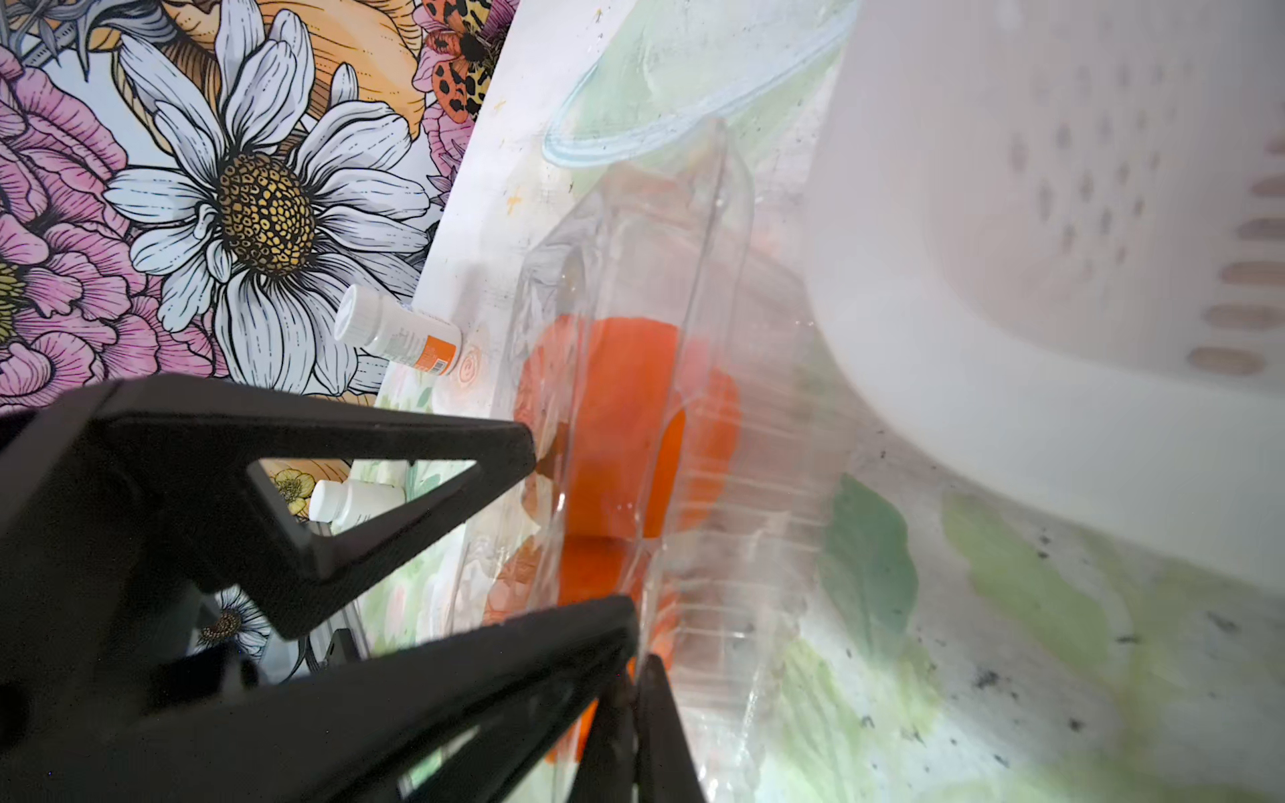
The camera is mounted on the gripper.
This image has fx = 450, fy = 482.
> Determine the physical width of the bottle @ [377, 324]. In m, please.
0.037 m
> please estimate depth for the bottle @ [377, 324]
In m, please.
0.320 m
